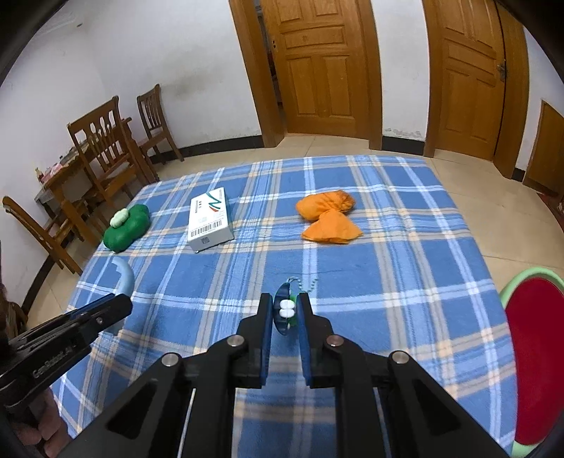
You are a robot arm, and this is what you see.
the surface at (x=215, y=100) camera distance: 150.8 cm
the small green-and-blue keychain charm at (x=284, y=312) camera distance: 11.4 cm
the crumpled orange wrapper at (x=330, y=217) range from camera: 20.3 cm
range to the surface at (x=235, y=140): 179.5 cm
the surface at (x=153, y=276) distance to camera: 21.7 cm
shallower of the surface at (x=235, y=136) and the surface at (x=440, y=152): the surface at (x=440, y=152)
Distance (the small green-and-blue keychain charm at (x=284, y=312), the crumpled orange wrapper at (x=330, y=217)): 11.8 cm
